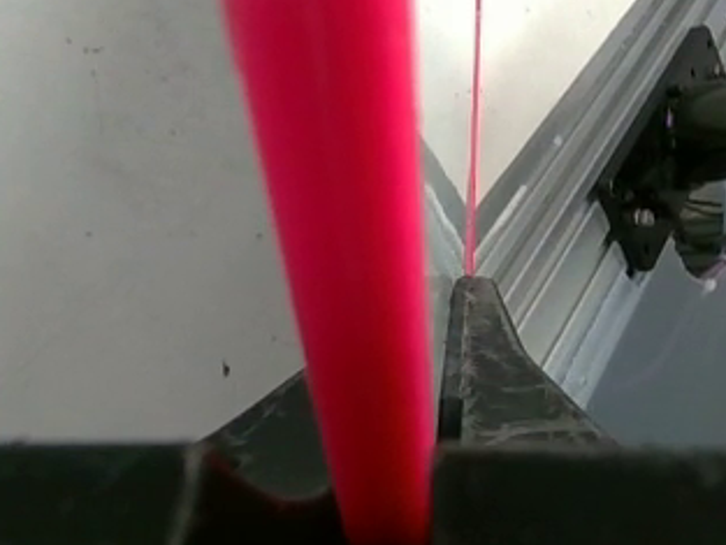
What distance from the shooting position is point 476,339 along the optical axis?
111 millimetres

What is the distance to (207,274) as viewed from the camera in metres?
0.32

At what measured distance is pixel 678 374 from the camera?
57.5 centimetres

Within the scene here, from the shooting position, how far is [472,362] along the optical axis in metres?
0.10

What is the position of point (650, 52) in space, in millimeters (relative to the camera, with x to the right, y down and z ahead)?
(188, -144, 571)

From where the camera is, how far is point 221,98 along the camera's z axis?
12.93 inches

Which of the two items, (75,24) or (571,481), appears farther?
(75,24)

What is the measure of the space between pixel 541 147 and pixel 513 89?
0.04 m

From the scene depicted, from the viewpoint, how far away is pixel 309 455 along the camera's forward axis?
0.260 feet

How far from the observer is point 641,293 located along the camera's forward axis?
0.54m

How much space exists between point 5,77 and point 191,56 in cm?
6.6

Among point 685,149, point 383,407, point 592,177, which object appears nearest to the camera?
point 383,407

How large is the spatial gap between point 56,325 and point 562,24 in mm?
327

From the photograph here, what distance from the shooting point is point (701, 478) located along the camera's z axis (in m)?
0.03

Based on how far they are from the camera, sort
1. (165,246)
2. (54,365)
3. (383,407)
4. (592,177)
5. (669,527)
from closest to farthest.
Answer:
(669,527) → (383,407) → (54,365) → (165,246) → (592,177)

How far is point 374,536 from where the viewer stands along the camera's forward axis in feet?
0.22

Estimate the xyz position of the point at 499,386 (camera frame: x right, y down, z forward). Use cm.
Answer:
(1.5, 1.2, 9.7)

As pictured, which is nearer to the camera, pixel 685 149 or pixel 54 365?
pixel 54 365

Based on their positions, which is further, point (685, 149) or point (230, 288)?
point (685, 149)

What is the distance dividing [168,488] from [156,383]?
10.89 inches

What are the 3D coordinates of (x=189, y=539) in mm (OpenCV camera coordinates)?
(-7, 11, 42)

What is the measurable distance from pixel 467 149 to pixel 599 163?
12.4cm
